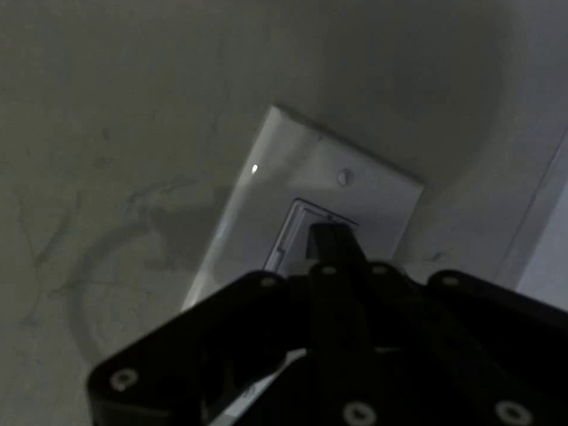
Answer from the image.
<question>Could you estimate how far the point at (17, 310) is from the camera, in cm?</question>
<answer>14.1 cm</answer>
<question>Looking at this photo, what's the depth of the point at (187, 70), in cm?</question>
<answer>15.1 cm</answer>
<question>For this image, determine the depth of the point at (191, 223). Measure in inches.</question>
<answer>6.3 in</answer>
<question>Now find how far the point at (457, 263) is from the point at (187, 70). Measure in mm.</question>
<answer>159 mm</answer>
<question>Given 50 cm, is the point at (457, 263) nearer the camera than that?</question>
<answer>Yes</answer>
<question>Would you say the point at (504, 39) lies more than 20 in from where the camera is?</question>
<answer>No</answer>
